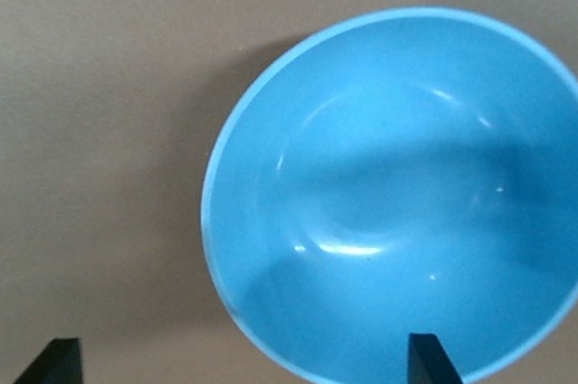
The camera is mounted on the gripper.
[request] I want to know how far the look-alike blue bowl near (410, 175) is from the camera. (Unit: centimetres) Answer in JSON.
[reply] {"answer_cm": 22.6}
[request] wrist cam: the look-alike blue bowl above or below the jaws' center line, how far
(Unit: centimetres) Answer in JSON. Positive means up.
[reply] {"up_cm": 4.1}
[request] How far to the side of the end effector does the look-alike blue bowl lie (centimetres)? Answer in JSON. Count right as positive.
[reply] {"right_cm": 6.2}
